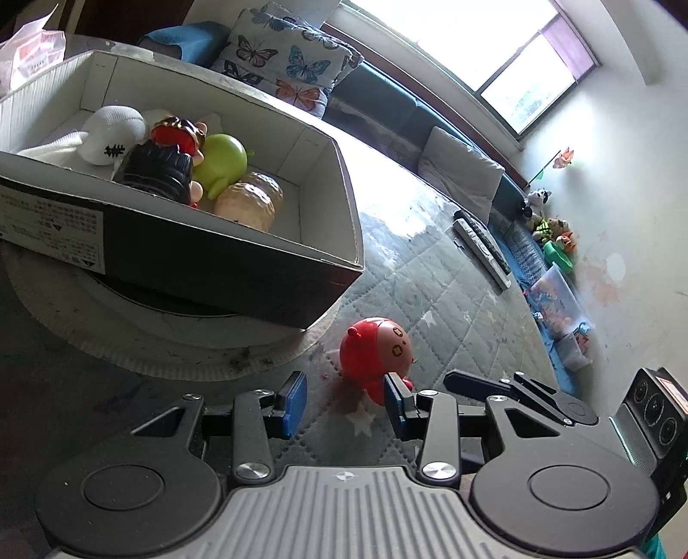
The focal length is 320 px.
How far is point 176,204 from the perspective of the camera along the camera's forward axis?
0.129 meters

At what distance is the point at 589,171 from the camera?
1.792 m

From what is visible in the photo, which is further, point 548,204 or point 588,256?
point 548,204

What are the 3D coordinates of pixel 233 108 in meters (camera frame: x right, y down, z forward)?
(-0.109, -0.185, 0.252)

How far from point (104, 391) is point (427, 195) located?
0.599 m

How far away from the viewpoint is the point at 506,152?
249.3cm

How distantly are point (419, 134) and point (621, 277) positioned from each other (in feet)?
5.252

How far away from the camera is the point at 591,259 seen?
1.708 metres

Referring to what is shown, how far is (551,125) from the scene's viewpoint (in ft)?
7.188

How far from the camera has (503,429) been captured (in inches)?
2.87

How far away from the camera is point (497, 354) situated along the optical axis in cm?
38.7

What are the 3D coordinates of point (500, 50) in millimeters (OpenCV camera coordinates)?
(1336, -2193, 1887)

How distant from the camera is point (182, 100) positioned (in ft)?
0.754

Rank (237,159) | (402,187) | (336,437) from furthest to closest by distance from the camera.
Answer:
(402,187), (237,159), (336,437)

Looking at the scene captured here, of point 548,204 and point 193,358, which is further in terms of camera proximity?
point 548,204

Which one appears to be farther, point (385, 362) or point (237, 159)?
point (237, 159)

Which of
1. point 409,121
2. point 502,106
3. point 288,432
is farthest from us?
point 502,106

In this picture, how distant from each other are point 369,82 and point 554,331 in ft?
5.862

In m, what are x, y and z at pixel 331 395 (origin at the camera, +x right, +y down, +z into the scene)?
(-0.011, 0.064, 0.210)

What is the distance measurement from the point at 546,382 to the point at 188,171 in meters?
0.561

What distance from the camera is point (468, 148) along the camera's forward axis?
1738 millimetres

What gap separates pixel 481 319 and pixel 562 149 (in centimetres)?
251.6

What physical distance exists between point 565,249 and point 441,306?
212.3 centimetres
